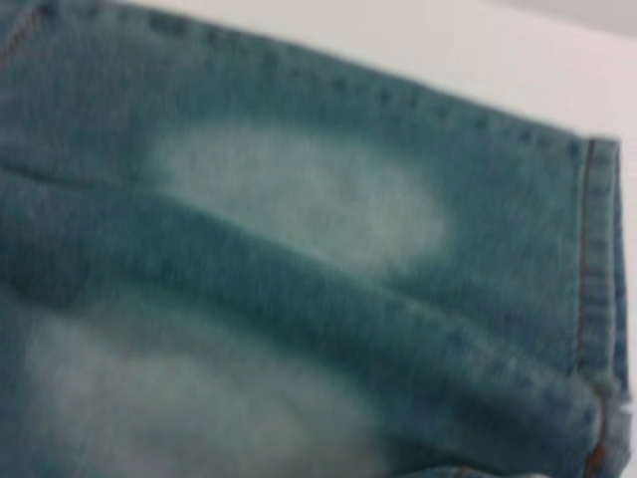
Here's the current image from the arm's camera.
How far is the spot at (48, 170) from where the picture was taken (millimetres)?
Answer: Close to 302 millimetres.
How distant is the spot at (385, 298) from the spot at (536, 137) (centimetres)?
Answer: About 16.2 centimetres.
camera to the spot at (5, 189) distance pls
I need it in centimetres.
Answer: It's roughly 27.8 centimetres from the lens.
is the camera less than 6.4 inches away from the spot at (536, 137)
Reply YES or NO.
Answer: NO
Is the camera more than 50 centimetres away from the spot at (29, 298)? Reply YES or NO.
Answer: NO
